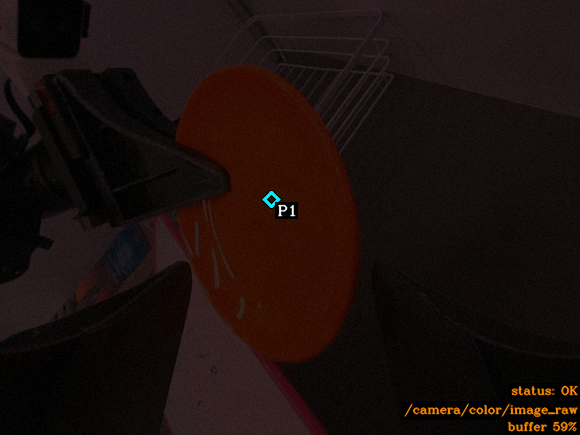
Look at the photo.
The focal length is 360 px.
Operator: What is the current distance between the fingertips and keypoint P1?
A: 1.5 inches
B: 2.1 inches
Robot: B
